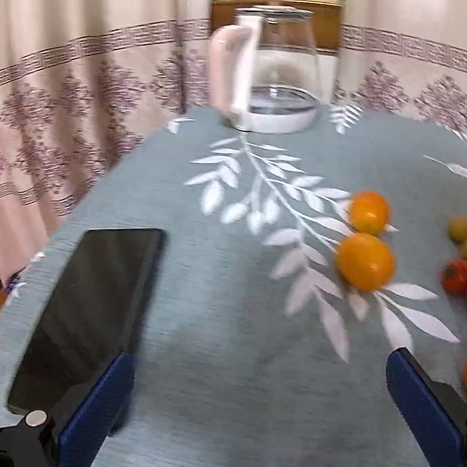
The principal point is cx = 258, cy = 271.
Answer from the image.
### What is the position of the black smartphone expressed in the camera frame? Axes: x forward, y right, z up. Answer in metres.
[0.173, -0.105, -0.035]

